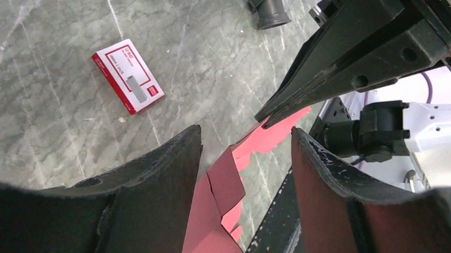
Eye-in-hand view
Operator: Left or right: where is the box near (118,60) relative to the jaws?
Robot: left
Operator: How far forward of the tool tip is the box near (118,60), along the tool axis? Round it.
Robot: approx. 12 cm
